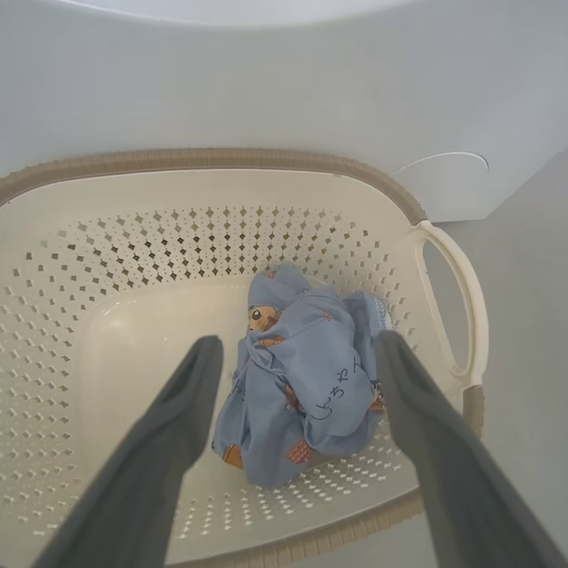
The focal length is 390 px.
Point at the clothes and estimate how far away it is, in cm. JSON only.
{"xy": [303, 379], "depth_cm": 25.4}
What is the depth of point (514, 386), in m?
0.38
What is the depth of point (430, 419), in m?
0.07
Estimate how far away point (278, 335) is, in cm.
27.3
